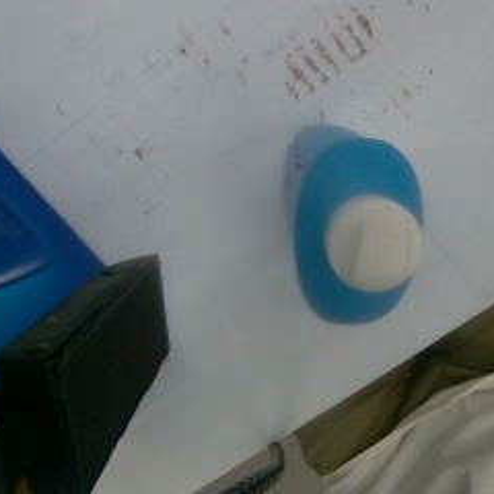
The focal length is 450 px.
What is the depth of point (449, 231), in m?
0.357
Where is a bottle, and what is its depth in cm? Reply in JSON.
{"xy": [357, 233], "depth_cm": 14.5}
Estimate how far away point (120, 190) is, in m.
0.319
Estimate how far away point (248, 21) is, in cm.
29.7
